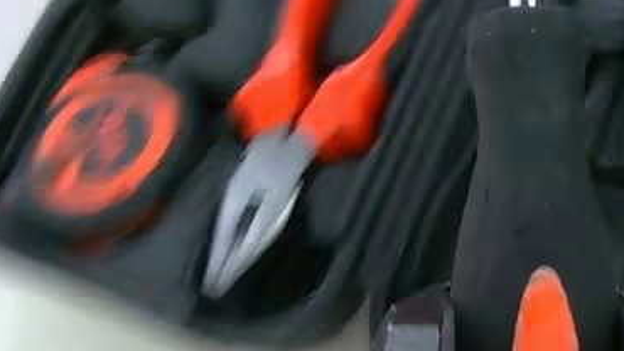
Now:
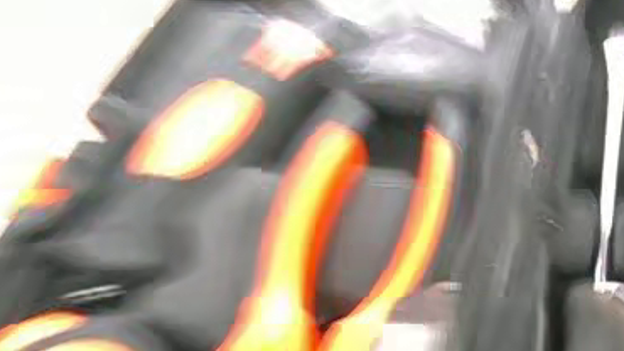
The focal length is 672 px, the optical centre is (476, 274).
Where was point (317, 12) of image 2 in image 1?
out of view
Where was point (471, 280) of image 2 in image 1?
[441, 48]
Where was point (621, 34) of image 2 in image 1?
out of view
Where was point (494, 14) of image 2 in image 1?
out of view
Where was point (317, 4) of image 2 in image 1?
out of view
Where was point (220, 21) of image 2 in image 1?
out of view
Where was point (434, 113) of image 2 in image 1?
out of view
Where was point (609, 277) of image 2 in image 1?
hidden
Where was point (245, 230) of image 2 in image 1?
[266, 1]
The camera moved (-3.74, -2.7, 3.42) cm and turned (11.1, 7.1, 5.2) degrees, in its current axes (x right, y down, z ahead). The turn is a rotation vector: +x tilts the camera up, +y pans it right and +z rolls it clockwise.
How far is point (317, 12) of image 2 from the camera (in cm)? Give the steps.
Same point in image 1: out of view, so can't triangulate
Depth ≈ 23.2 cm
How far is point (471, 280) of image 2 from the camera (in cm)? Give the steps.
Same point in image 1: (441, 48)
Lens distortion: small
With the camera's turn undone = (441, 48) rotated by (-11.1, -7.1, -5.2) degrees = (346, 191)
Disparity in x = 346 - 471 = -125 px
Pixels from centre = 346 - 476 = -130 px
Depth = (focal length * move right - pixels from centre * move ahead) / disparity = (672 * (-3.74) - (-130) * 3.42) / (-125) = (-2513.28 - (-444.6)) / (-125) = -2068.68 / (-125) = 16.5 cm
